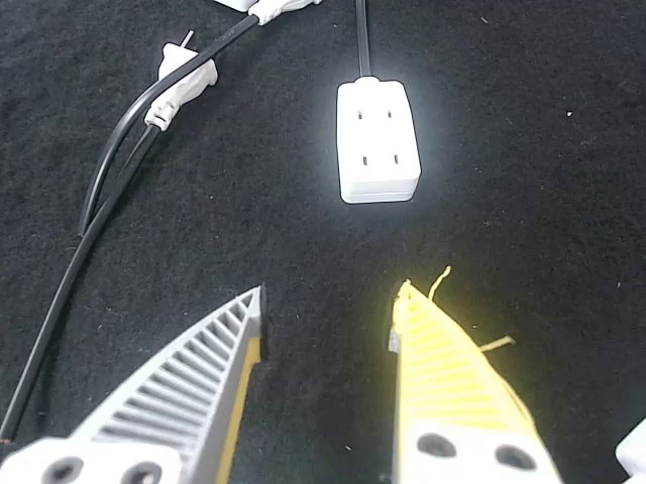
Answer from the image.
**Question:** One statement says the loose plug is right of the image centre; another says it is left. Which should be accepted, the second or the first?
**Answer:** the second

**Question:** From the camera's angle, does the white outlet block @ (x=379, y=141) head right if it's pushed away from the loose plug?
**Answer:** yes

